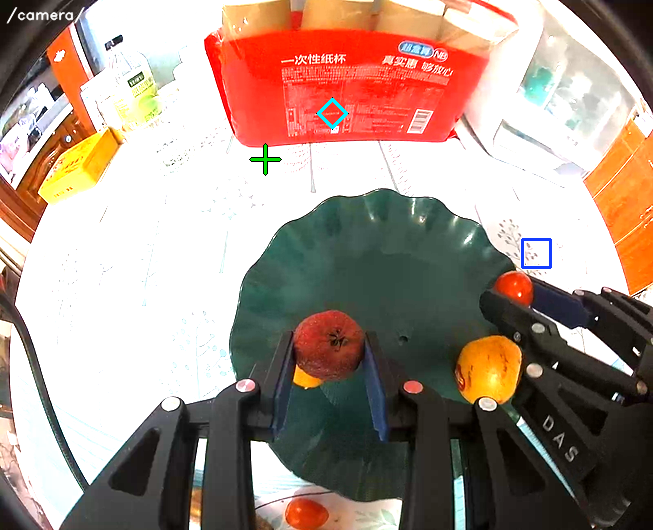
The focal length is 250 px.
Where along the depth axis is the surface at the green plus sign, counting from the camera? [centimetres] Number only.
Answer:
25.3
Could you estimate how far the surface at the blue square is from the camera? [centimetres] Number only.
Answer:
21.8
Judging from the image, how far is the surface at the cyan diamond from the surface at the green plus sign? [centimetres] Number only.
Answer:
8.9
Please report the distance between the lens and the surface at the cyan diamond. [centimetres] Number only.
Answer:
22.1
